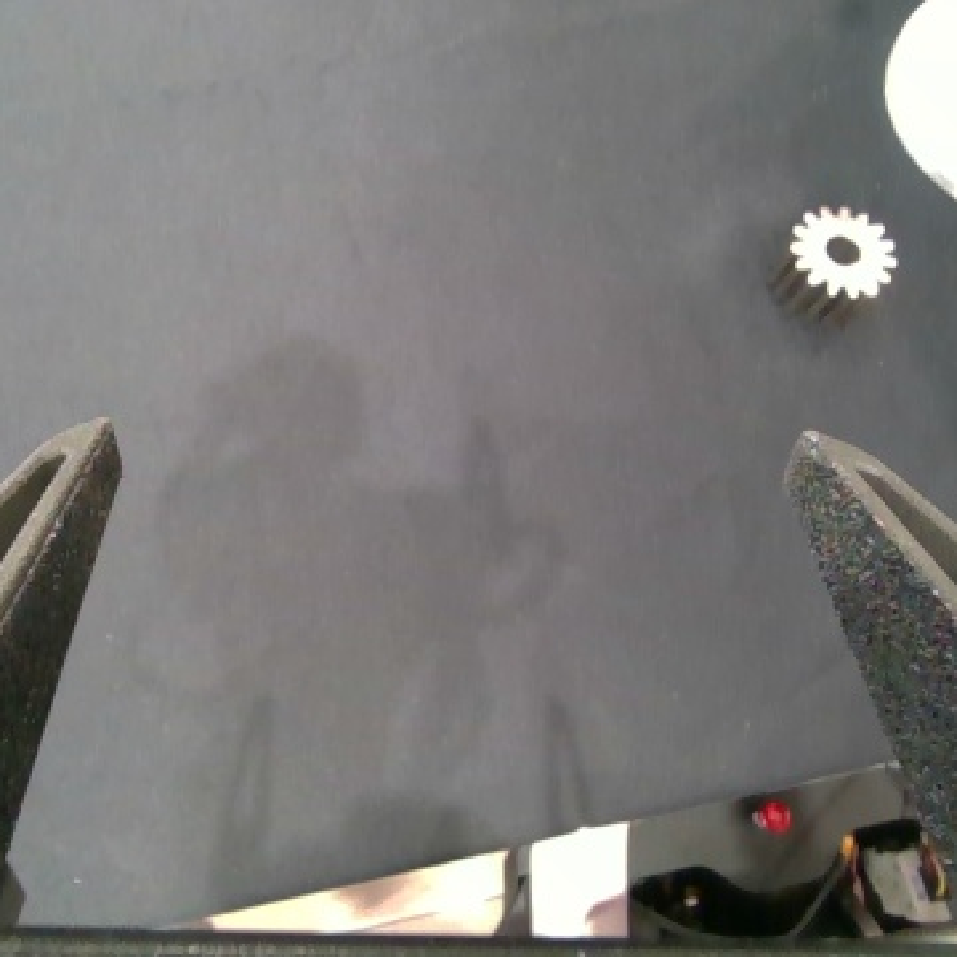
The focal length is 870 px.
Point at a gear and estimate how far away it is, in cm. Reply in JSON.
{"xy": [841, 261], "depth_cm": 35.7}
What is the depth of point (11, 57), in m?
0.408
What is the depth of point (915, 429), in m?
0.355
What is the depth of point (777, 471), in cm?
34.9
